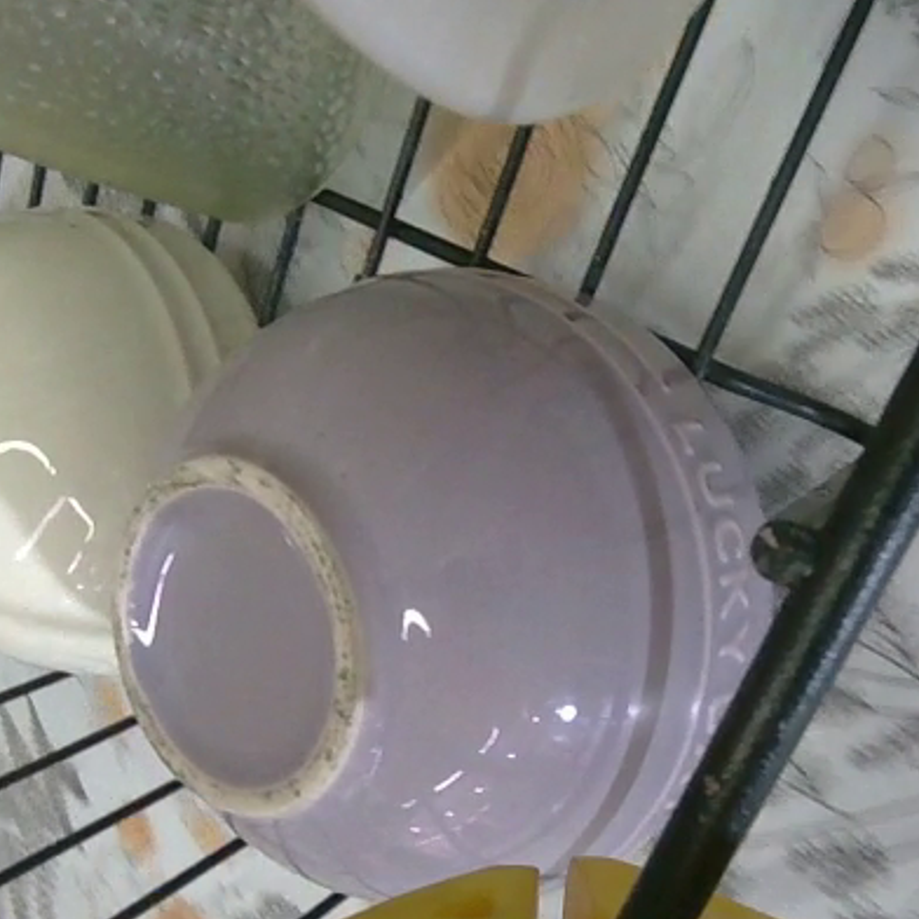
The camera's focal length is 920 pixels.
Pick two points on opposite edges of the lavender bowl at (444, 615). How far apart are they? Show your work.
Real span ≈ 9.2 cm
Edges: (294, 865), (588, 313)
Span in the image = sqrt((588 - 294)^2 + (865 - 313)^2) = 625 px
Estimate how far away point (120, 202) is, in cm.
26.9
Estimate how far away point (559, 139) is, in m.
0.194
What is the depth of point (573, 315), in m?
0.141
